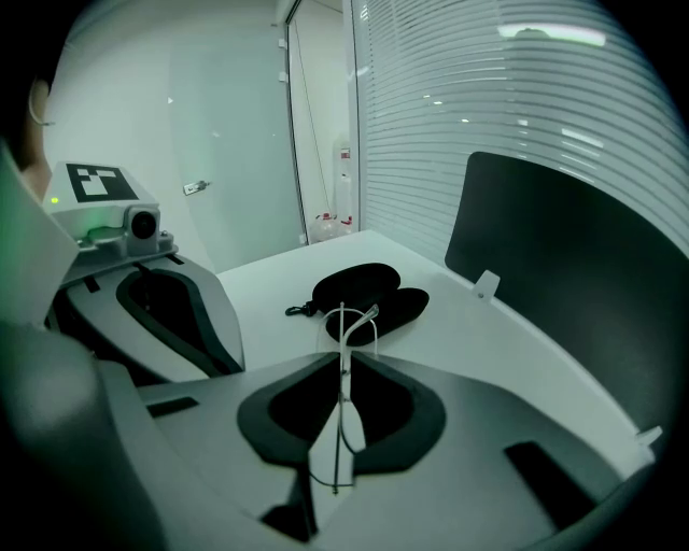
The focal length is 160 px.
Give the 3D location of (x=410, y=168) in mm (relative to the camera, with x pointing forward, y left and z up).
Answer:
(339, -156, 260)

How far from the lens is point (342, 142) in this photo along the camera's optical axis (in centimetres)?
127.7

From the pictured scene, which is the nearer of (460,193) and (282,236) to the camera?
(460,193)

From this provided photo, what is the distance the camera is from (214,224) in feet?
3.306

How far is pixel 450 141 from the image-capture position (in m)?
0.232

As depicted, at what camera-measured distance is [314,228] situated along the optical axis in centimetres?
159.1

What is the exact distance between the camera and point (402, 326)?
0.231 m

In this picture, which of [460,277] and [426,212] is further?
[426,212]

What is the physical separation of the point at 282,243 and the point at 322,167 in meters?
0.842

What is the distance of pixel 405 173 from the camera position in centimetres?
35.9

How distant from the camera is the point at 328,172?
4.790 ft

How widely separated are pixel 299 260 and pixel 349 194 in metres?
1.280

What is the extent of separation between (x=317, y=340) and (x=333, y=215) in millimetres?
1615

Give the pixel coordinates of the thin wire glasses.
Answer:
(343, 344)

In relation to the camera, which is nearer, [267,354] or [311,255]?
[267,354]

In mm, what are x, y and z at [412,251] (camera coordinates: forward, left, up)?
(422, -180, 65)

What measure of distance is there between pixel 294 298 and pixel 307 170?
4.808ft

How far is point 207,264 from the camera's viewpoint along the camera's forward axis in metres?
1.099
